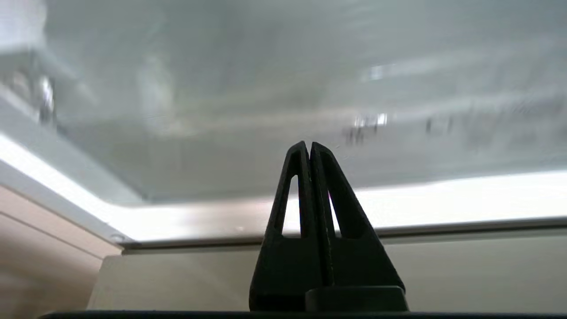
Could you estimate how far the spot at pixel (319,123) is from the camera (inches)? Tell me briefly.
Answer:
Somewhere near 5.9 in.
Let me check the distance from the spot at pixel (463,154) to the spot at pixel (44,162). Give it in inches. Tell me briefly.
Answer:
10.2 in or so.
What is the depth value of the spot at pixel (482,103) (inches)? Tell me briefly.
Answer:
5.3 in from the camera.
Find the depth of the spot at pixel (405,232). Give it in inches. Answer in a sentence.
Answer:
I'd estimate 8.1 in.
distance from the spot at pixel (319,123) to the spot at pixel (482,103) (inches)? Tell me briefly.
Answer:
Just about 3.0 in.
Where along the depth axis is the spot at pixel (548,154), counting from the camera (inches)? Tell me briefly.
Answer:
Roughly 5.9 in from the viewpoint.
